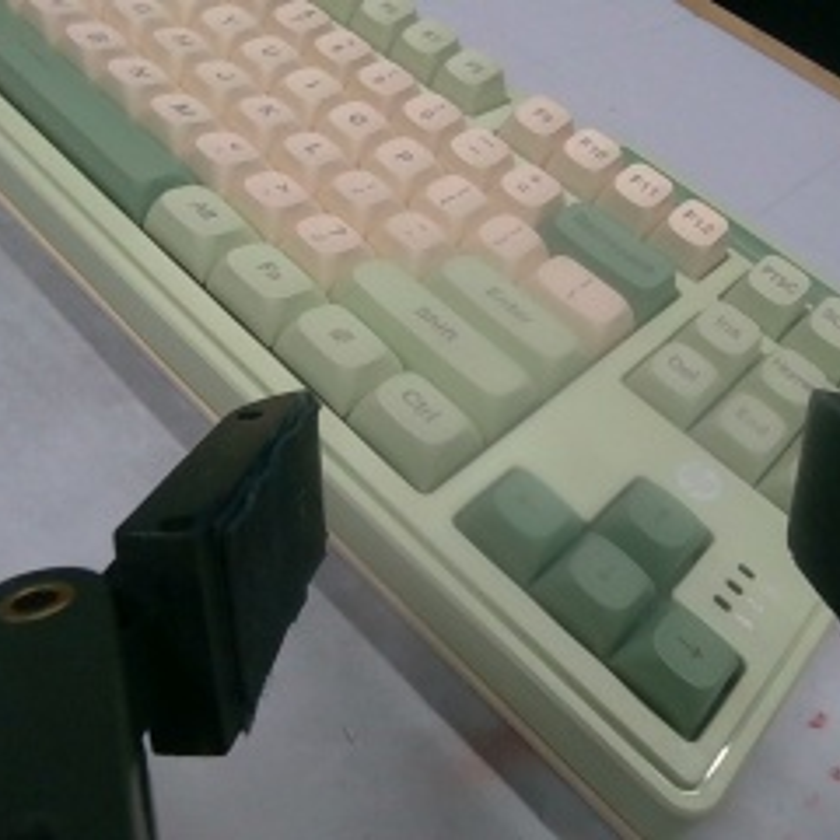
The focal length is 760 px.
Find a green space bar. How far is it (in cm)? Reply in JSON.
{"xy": [71, 110], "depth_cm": 18.3}
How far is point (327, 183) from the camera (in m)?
0.189
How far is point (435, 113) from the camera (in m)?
0.213
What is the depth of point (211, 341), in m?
0.159
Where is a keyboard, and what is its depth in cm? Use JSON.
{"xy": [355, 222], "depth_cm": 18.5}
